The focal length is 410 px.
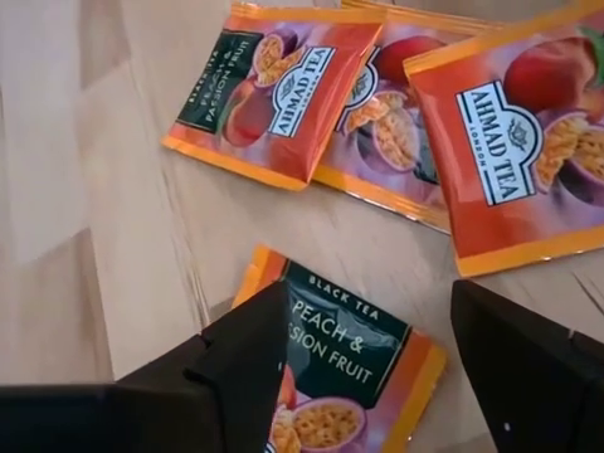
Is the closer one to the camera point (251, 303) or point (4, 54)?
point (251, 303)

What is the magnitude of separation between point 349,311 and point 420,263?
2.1cm

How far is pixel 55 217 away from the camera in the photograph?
0.152 metres

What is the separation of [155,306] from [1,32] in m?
0.159

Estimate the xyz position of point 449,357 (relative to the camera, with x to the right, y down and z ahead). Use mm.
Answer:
(34, 30, 90)

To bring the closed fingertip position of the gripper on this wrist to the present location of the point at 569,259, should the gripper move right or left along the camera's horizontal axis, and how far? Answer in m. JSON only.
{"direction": "right", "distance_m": 0.038}

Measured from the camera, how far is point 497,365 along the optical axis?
7.9cm

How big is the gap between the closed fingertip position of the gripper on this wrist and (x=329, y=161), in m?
0.039

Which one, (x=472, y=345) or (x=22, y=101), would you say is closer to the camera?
(x=472, y=345)

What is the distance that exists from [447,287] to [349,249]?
2.6 cm

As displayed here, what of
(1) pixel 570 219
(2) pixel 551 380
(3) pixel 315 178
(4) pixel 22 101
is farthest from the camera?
(4) pixel 22 101

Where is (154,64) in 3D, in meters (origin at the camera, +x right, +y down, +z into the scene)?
(-0.052, -0.057, 0.150)

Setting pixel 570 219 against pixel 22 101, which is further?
pixel 22 101

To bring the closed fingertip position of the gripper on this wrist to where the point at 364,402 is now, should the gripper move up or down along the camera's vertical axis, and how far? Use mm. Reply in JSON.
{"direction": "down", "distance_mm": 22}

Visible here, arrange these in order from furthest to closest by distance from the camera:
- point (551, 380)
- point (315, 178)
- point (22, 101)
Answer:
point (22, 101) → point (315, 178) → point (551, 380)

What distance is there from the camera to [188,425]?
5.0cm

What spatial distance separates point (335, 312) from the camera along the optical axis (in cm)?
10.1

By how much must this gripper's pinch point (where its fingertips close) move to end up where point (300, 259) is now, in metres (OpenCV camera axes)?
(-0.021, -0.010, 0.003)

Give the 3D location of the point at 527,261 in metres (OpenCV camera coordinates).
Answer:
(0.050, 0.008, 0.085)

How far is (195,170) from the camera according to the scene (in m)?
0.132

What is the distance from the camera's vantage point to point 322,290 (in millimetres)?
104

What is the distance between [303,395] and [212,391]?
4.7cm

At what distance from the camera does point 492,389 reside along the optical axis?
3.19 inches

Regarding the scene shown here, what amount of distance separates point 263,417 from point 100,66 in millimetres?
145

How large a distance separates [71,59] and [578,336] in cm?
19.4

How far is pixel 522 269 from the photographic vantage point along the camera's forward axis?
87 mm

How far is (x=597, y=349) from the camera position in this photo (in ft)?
0.205
